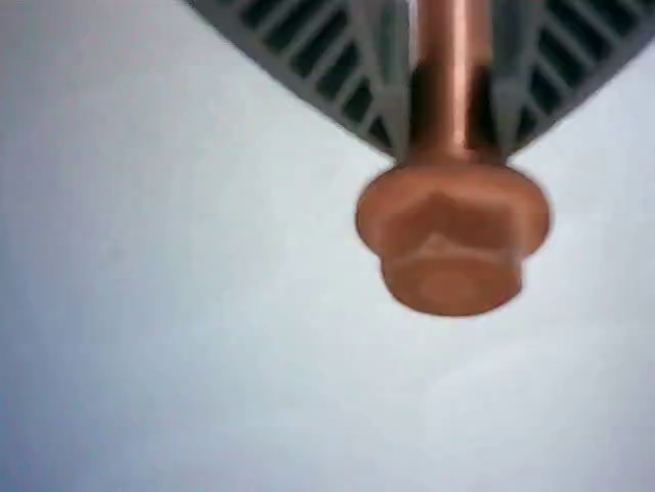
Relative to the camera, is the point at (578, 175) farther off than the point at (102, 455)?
Nope
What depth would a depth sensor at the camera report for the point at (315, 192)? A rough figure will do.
183mm
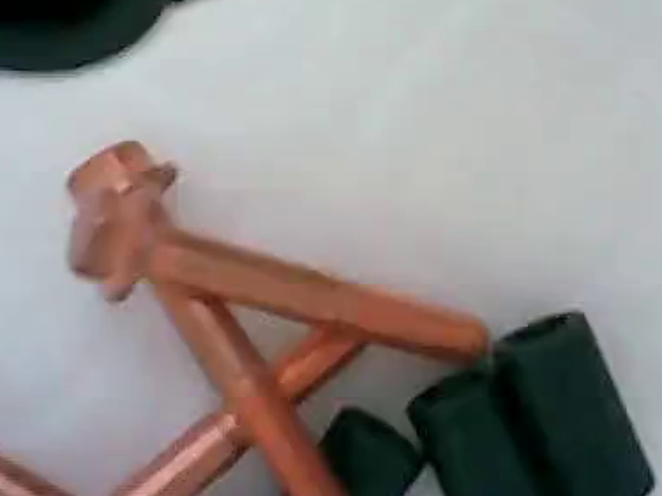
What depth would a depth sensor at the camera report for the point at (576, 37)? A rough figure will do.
294mm
